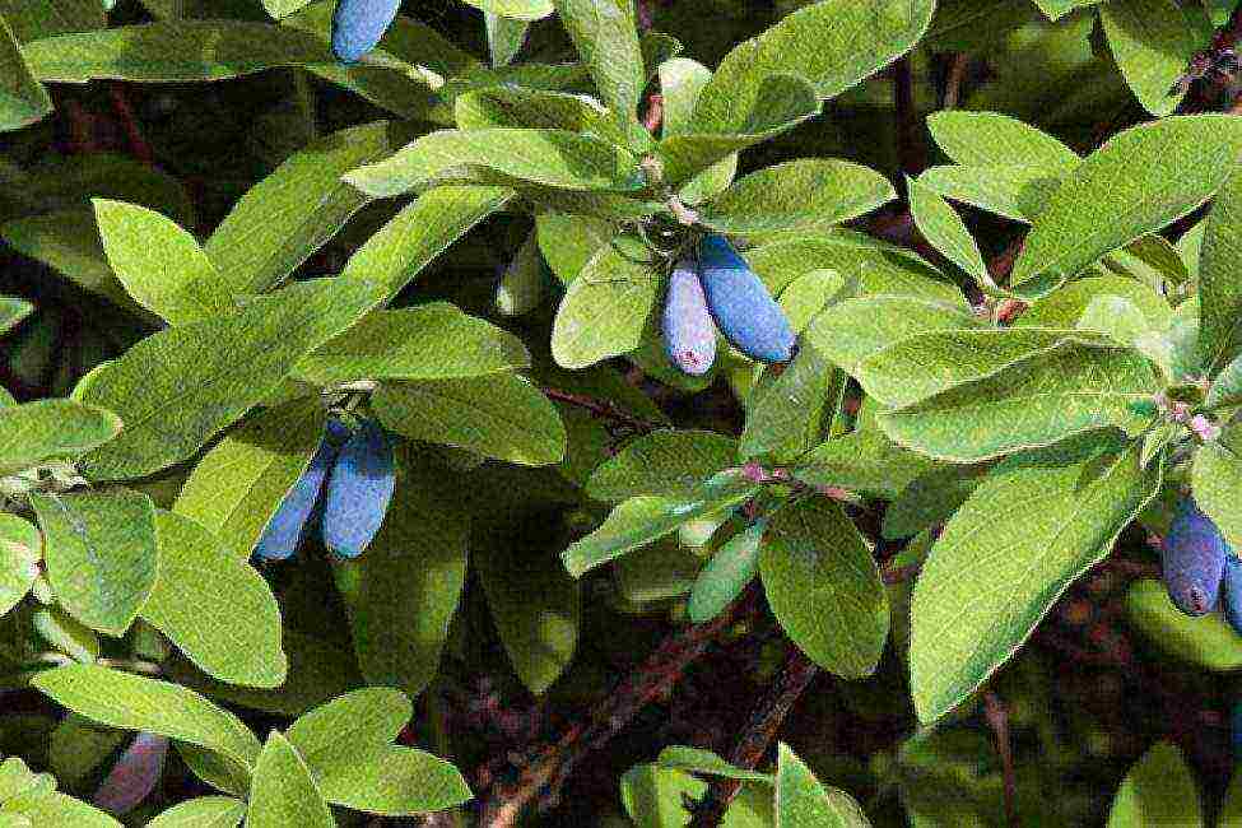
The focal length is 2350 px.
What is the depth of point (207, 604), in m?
0.306
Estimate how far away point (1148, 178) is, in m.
0.304
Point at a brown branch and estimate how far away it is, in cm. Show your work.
Position in the image: (609, 716)
Edge pixels: (482, 826), (754, 591)
Size in pixels = √((754 - 482)² + (826 - 591)²) = 359 px
Real size ≈ 6.4 cm
Depth = focal length × real size / size in pixels = 2350 × 6.4 / 359 = 41.9 cm
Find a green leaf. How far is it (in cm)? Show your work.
Position in the image: (173, 51)
Edge pixels: (26, 59), (326, 46)
Size in pixels = √((326 - 26)² + (59 - 46)²) = 300 px
Real size ≈ 4.6 cm
Depth = focal length × real size / size in pixels = 2350 × 4.6 / 300 = 36.0 cm
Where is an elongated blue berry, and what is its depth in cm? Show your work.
Position in the image: (358, 492)
Edge pixels: (342, 556), (376, 423)
Size in pixels = √((376 - 342)² + (556 - 423)²) = 137 px
Real size ≈ 1.9 cm
Depth = focal length × real size / size in pixels = 2350 × 1.9 / 137 = 32.6 cm
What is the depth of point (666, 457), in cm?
33.0
